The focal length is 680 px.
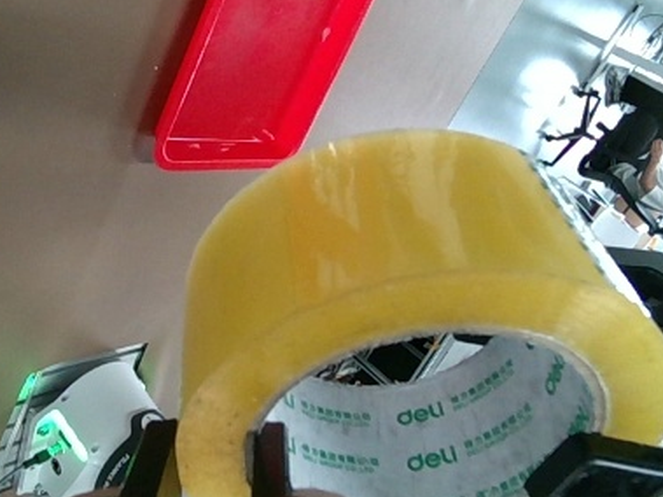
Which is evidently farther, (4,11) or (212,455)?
(4,11)

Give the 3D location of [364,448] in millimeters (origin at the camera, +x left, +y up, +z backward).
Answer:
(-9, -55, -194)

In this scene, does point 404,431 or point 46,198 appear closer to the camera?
point 404,431

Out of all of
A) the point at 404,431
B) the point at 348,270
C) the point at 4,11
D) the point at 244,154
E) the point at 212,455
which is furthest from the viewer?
the point at 244,154

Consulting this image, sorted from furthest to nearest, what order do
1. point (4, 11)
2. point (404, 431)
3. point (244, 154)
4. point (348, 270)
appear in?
point (244, 154)
point (4, 11)
point (404, 431)
point (348, 270)

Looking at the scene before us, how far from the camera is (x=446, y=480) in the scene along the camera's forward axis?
0.19m

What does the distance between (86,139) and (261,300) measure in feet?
1.95

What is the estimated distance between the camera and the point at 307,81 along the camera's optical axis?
89.2 cm

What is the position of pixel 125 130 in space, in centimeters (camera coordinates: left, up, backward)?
(21.9, 12.5, -69.5)

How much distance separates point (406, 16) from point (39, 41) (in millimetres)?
615

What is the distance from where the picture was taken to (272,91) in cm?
85.5

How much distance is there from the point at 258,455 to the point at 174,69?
61.8 centimetres

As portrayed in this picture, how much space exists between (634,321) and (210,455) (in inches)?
3.40

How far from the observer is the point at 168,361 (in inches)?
42.61

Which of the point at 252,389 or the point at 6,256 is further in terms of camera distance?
the point at 6,256

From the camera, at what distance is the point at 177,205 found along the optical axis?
0.85 m

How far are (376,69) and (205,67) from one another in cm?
37.9

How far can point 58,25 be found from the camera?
21.77 inches

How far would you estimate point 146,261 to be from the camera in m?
0.87

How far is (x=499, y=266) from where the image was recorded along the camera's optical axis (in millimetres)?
118

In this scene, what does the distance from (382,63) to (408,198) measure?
95.9 centimetres

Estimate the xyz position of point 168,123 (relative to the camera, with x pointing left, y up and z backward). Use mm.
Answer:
(175, 134, -710)

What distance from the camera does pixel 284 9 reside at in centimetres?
77.4
